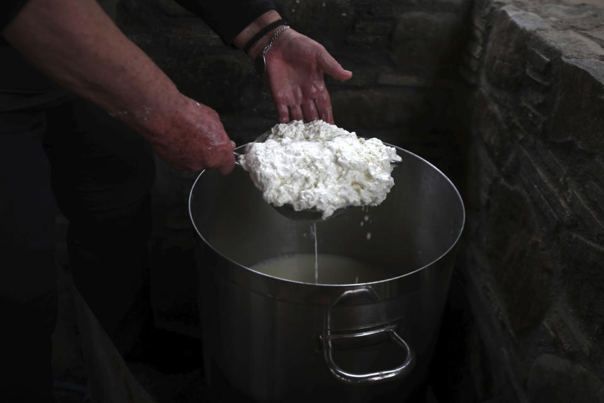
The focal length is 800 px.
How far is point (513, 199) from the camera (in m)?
1.219
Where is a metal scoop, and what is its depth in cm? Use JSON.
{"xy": [289, 208], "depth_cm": 110.7}
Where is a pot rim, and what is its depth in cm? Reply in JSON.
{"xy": [345, 286], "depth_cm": 98.7}
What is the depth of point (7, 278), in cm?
105.5
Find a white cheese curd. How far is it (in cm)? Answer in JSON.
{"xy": [319, 167], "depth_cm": 108.0}
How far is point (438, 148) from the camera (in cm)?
153.8
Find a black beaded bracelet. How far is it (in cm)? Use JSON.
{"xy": [263, 33], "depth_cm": 122.0}
